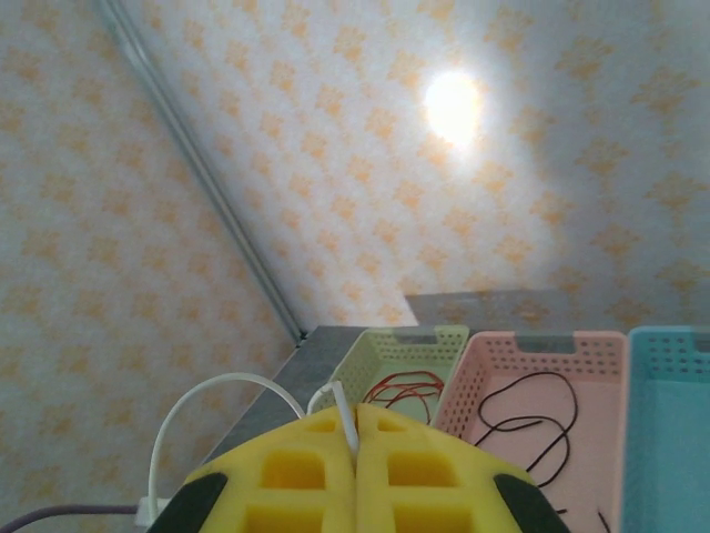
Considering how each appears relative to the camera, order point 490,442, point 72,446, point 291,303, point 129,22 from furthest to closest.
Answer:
point 291,303, point 129,22, point 72,446, point 490,442

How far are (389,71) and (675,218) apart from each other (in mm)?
423

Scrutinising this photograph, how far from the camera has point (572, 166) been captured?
0.568 meters

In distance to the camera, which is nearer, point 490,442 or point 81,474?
point 490,442

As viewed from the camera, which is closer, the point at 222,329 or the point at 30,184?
the point at 30,184

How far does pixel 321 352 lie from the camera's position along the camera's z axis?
37.23 inches

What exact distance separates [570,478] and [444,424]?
15.5 cm

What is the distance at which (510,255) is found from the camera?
27.15 inches

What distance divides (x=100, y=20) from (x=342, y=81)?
0.485m

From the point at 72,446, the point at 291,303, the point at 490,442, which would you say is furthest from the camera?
the point at 291,303

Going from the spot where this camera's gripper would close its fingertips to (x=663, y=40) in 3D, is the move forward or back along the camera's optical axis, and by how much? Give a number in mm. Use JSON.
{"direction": "forward", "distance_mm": 360}

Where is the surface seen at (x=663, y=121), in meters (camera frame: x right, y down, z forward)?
(0.349, -0.162, 0.492)

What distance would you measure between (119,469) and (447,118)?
0.800 m

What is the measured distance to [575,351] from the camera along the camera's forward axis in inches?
23.19

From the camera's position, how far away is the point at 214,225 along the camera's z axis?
94.0 centimetres

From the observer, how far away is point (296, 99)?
2.373 ft

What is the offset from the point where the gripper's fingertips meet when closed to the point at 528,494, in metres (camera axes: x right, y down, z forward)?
(0.023, -0.003, -0.034)

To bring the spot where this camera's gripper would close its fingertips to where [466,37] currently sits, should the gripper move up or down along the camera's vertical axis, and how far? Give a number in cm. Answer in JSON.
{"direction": "up", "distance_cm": 32.0}

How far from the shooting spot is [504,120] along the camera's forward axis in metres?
0.579

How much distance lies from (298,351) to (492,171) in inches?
23.24

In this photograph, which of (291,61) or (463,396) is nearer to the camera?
(463,396)

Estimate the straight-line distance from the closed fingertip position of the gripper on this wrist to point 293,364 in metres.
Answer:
0.891

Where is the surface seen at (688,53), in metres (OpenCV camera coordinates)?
(0.344, -0.218, 0.450)

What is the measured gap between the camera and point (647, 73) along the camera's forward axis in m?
0.475

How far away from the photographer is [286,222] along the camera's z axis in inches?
35.76

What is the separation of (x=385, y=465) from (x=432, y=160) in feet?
2.085

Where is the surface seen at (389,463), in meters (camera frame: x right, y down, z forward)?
(0.005, 0.032, 0.068)
